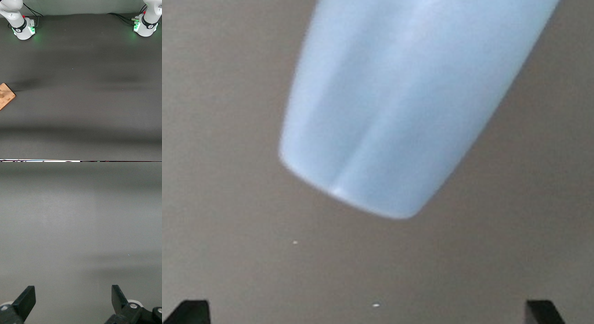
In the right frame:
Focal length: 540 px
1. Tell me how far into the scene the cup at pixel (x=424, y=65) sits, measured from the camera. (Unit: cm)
15.6 cm.
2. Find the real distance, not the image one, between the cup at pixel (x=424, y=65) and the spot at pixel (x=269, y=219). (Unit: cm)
51.0 cm.
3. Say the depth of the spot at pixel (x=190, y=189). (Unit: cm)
61.1 cm.
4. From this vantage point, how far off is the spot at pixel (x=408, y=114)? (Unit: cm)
16.1 cm.
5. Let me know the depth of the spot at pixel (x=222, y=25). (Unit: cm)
49.5 cm.
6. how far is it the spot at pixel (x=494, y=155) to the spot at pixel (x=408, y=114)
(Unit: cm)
43.6 cm.
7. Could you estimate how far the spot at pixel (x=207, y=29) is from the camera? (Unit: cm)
49.7 cm.
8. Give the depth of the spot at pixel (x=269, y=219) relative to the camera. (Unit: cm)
63.7 cm.
